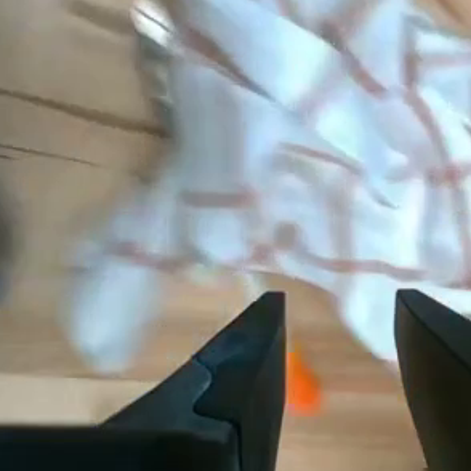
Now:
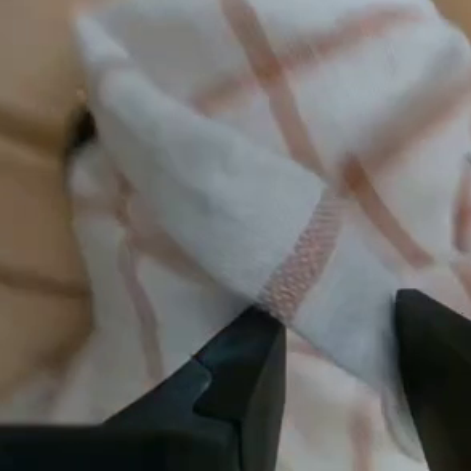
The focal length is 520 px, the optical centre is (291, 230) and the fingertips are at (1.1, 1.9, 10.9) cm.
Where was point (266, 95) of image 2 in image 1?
out of view
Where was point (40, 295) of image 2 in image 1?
[135, 133]
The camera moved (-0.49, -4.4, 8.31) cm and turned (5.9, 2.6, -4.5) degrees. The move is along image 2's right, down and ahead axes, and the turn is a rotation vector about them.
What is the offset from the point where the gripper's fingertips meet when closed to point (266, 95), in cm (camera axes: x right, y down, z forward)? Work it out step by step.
Match in image 1: out of view, so can't triangulate
Estimated depth ≈ 12.2 cm
Right of the camera = (x - centre x) * depth / focal length = (266 - 291) * 12.2 / 520 = -0.6 cm
Down from the camera = (y - centre y) * depth / focal length = (95 - 230) * 12.2 / 520 = -3.2 cm
From the fingertips = (right, down, depth) - fingertips = (-0.6, -3.2, 12.2) - (1.1, 1.9, 10.9) = (-1.7, -5.1, 1.3) cm
Is that point where the fingertips would close? no
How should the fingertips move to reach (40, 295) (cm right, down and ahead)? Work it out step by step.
Match in image 1: (135, 133)
Lens distortion: small
With the camera's turn undone = (135, 133) rotated by (-5.9, -2.6, 4.5) degrees = (118, 174)
Disparity in y = 174 - 295 = -121 px
Pixels from centre = 174 - 230 = -56 px
Depth = (focal length * move down - pixels from centre * move ahead) / disparity = (520 * (-4.4) - (-56) * 8.31) / (-121) = (-2288 - (-465.36)) / (-121) = -1822.64 / (-121) = 15.1 cm
Right of the camera = (x - centre x) * depth / focal length = (40 - 291) * 15.1 / 520 = -7.3 cm
Down from the camera = (y - centre y) * depth / focal length = (295 - 230) * 15.1 / 520 = 1.9 cm
From the fingertips = (right, down, depth) - fingertips = (-7.3, 1.9, 15.1) - (1.1, 1.9, 10.9) = (-8.4, 0.0, 4.2) cm
Is that point where the fingertips would close? no
